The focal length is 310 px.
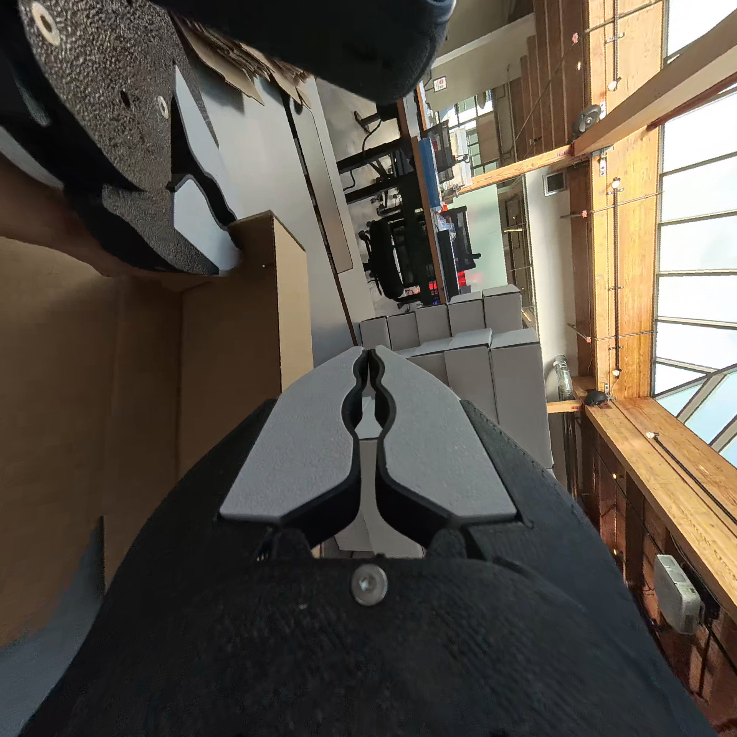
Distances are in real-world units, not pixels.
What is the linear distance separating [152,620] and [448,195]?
4.633 metres

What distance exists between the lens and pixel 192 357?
0.693ft

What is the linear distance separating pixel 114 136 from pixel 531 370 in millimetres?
375

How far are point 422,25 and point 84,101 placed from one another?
0.075 meters

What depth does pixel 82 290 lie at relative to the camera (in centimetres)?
16.7

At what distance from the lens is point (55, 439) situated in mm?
148

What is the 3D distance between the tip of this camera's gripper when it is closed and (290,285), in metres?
0.067

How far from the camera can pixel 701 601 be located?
3529mm

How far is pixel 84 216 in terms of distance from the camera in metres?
0.085

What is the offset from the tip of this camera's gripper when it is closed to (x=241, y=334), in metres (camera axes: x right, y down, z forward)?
(-0.082, -0.014, 0.054)

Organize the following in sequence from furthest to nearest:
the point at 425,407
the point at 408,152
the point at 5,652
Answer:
the point at 408,152 → the point at 5,652 → the point at 425,407

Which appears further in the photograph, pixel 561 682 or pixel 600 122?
pixel 600 122

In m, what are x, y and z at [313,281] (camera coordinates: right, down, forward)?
(-0.077, -0.121, 0.431)

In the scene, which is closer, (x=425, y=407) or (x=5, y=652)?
(x=425, y=407)

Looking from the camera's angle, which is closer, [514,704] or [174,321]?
[514,704]

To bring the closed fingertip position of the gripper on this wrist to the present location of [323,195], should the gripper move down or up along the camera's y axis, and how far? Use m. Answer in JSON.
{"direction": "up", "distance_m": 0.278}

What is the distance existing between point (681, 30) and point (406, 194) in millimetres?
6306

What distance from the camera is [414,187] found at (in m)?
1.598

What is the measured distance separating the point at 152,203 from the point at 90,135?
30mm

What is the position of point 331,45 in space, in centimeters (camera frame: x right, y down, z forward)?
(-0.8, -6.7, 6.4)

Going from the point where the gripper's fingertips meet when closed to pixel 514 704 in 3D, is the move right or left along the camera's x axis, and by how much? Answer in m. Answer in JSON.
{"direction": "right", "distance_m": 0.018}

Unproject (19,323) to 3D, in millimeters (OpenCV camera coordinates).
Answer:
(-160, -21, 142)

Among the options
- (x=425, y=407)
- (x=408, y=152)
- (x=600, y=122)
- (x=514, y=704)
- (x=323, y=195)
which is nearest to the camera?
(x=514, y=704)

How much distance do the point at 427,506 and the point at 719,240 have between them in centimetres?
718.7

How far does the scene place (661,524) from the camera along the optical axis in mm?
4428

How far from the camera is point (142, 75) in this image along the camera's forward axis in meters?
0.089

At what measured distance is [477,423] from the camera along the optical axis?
8.7cm
